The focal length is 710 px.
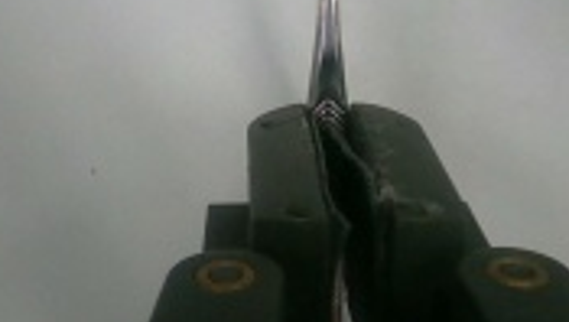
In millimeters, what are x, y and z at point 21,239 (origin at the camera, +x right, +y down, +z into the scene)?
(-47, 14, 125)

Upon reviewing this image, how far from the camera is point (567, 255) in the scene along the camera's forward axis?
0.398 feet

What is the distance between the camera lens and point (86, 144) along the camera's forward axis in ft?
0.415

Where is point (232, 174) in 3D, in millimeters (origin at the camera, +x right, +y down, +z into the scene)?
(-9, 2, 125)

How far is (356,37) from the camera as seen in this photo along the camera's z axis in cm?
12.7

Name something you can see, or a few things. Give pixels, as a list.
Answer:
- thin flat metal strip (326, 14)

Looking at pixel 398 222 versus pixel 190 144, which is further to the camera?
pixel 190 144

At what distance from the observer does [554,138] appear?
0.124 m

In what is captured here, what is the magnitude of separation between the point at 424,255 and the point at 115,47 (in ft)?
0.246

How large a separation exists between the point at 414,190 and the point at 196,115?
0.055 m

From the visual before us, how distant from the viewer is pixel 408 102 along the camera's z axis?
0.411ft

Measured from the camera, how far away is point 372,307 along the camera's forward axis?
0.268 feet

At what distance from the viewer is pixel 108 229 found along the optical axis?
0.125 metres

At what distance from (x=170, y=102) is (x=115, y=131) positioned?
11 millimetres

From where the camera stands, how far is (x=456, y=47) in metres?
0.126

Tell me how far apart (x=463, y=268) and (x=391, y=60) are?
0.195 feet

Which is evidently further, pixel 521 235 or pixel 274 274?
pixel 521 235

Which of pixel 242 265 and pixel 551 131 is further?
pixel 551 131
